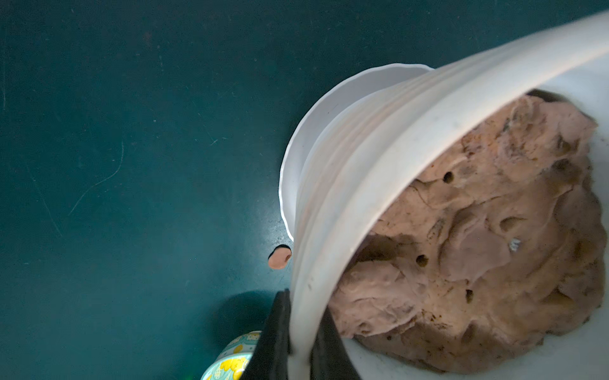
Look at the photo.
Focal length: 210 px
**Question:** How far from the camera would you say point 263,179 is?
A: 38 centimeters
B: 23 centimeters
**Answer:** B

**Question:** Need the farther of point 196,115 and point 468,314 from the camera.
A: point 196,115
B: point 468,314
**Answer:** A

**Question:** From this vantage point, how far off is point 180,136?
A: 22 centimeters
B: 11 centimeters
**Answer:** A

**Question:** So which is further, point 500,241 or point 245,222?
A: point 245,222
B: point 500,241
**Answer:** A

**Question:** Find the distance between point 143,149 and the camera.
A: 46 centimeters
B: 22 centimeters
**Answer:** B

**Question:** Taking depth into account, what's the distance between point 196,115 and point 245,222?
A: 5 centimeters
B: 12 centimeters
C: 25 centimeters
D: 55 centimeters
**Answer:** B

